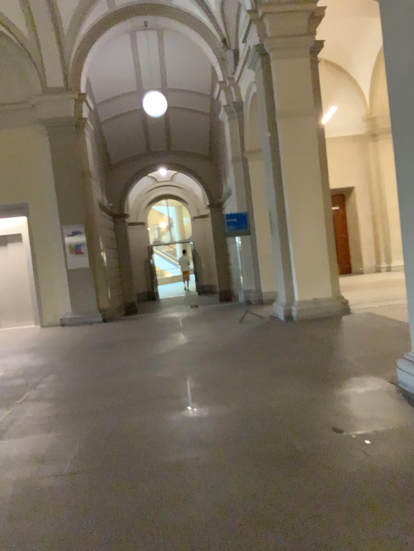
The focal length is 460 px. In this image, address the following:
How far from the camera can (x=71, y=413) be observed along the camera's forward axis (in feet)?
12.4

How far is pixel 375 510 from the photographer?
2.02 meters

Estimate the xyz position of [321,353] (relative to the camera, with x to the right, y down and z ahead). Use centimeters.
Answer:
(117, 82, 478)

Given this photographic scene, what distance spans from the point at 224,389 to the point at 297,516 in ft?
6.47

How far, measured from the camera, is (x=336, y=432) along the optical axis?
2.84m

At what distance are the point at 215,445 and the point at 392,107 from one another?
262cm

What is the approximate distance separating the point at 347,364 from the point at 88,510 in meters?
2.76

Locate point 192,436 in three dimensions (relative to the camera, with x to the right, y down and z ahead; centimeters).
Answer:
(-10, 107, 303)

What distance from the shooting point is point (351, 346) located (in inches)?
191

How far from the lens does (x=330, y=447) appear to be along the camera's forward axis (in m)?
2.65

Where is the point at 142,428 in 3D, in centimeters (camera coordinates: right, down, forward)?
(-46, 109, 327)

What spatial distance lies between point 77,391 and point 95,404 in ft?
1.62

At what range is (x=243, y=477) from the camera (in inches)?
94.8

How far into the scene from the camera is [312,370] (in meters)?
4.22

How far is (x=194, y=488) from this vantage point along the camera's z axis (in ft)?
7.72

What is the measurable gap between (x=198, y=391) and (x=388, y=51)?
3006 millimetres

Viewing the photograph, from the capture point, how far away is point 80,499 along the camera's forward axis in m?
2.38
